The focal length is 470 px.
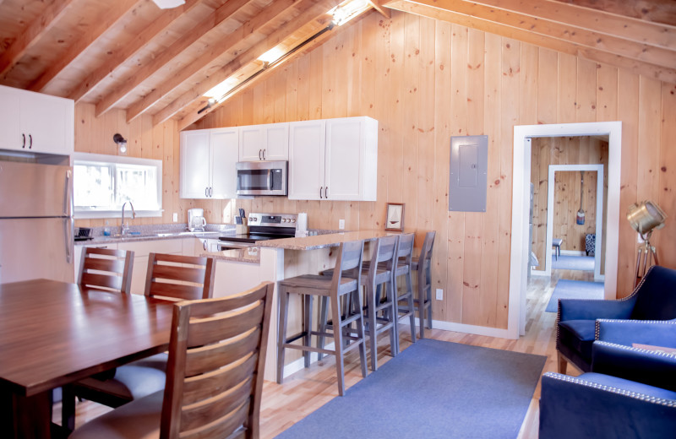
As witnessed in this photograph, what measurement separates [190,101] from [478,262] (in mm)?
3656

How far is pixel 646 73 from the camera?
12.7ft

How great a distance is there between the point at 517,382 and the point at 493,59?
2985 mm

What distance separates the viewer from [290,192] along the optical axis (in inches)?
213

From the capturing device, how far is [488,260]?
464 centimetres

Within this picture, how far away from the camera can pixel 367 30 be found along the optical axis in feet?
17.1

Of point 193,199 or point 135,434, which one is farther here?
point 193,199

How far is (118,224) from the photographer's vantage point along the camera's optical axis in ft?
17.6

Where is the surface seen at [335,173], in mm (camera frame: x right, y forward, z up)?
(-32, 5070, 497)

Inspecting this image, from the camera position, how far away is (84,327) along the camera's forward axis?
176 cm

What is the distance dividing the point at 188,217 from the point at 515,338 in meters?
4.29

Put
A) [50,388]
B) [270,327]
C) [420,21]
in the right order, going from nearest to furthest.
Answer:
[50,388], [270,327], [420,21]

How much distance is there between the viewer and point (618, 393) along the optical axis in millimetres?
1823

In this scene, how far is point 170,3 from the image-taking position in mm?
2879

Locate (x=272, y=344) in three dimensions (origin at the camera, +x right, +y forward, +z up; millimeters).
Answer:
(-472, 3387, -899)

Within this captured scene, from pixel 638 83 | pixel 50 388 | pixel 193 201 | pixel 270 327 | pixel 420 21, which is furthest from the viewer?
pixel 193 201

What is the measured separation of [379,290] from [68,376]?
3691 millimetres

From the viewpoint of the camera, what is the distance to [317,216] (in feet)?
18.3

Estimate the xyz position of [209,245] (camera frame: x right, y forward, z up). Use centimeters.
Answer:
(-150, 549, -30)

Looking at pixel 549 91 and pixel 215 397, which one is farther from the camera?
pixel 549 91

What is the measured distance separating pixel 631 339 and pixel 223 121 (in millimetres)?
5176

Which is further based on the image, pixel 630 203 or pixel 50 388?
pixel 630 203

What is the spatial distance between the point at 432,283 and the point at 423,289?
12.1 inches
